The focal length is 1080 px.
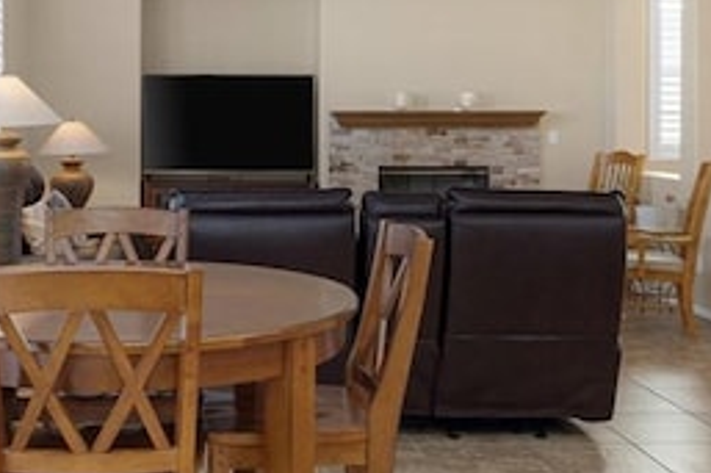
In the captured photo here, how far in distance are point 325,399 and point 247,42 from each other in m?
6.05

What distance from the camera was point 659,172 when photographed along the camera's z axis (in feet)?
28.5

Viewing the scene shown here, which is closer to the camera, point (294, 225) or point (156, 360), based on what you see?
point (156, 360)

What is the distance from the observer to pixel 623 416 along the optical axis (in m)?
5.29

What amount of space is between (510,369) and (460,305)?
360 millimetres

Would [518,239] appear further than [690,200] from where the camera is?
No

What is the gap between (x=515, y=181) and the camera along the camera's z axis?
884cm

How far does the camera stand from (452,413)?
480cm

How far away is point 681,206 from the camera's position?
25.9 ft

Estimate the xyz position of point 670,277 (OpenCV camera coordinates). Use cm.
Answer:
(193, 23, 718)

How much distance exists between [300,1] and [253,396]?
608cm

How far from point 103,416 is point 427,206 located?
2217 millimetres

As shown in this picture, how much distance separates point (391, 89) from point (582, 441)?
14.5ft

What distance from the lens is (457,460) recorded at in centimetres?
456

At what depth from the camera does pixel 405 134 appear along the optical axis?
865 cm

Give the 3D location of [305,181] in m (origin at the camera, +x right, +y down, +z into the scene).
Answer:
(-0.40, -0.44, 8.59)

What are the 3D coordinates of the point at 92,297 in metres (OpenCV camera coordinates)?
(-0.52, 0.12, 2.12)

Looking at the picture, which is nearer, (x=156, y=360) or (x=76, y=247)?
(x=156, y=360)

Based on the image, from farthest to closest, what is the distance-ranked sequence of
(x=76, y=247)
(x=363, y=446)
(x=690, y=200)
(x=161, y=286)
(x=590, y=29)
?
(x=590, y=29) → (x=690, y=200) → (x=76, y=247) → (x=363, y=446) → (x=161, y=286)

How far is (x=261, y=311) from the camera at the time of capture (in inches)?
105

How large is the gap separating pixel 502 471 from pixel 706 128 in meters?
3.99

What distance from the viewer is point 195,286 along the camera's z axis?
2.17 metres

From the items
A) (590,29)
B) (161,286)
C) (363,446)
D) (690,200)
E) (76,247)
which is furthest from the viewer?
(590,29)
